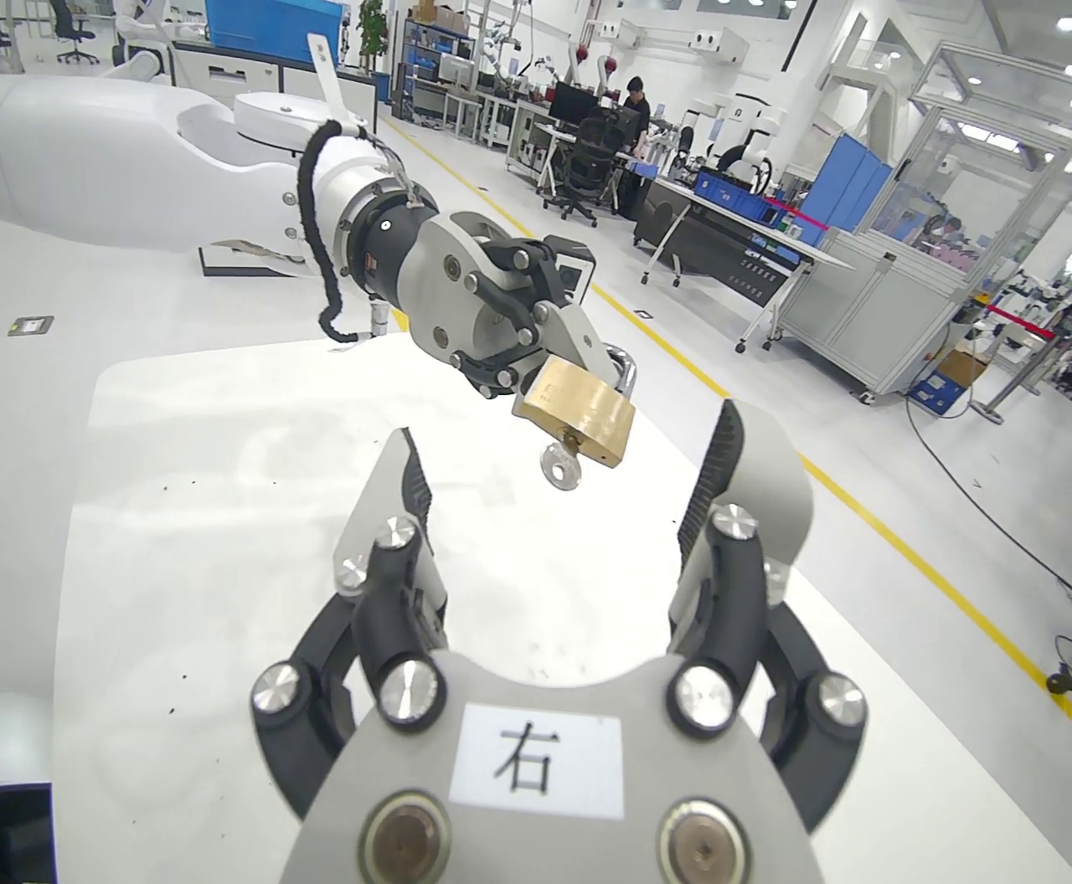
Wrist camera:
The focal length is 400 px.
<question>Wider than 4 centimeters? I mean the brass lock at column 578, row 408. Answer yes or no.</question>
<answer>No</answer>
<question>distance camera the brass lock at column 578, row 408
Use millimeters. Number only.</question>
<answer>159</answer>
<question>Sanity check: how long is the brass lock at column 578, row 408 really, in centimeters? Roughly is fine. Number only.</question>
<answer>5</answer>
